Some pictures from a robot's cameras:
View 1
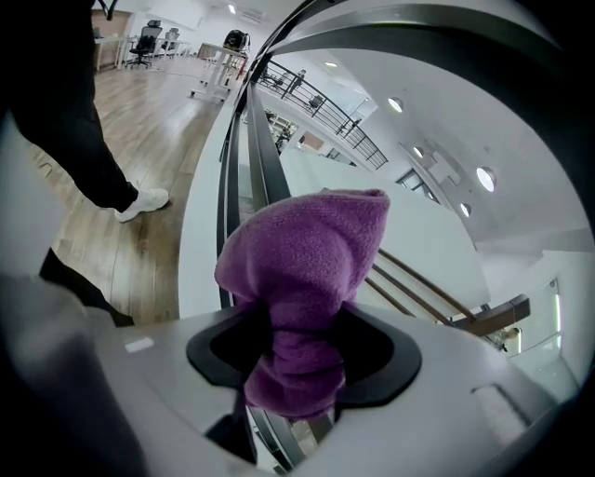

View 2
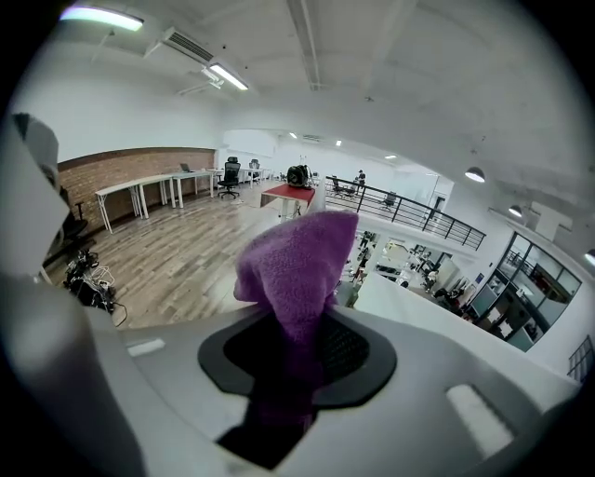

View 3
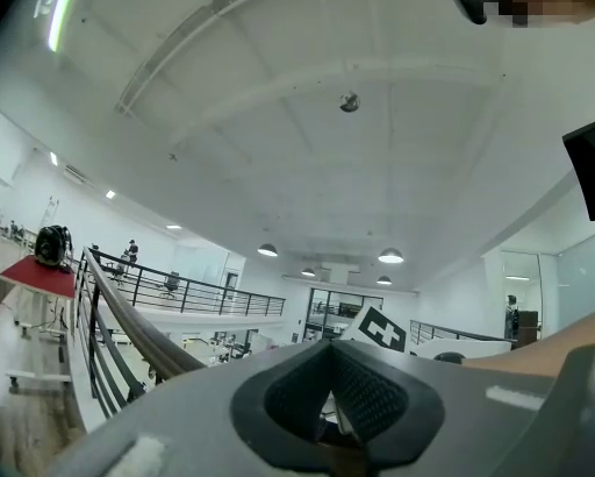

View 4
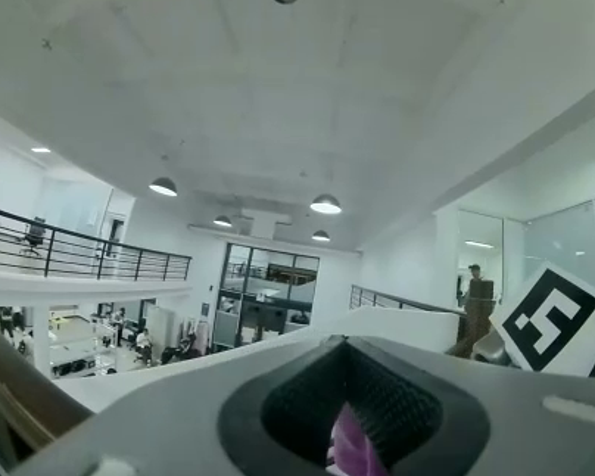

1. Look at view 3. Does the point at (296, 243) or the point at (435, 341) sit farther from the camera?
The point at (296, 243)
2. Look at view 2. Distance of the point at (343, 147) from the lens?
About 6.92 meters
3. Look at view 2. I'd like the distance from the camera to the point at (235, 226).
About 2.47 meters
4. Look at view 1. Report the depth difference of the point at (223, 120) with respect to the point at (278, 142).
About -4.08 meters
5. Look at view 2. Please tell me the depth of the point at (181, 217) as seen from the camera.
About 2.37 meters
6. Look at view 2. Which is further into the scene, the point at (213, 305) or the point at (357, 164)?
The point at (357, 164)
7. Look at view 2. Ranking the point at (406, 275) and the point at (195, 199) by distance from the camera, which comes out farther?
The point at (406, 275)
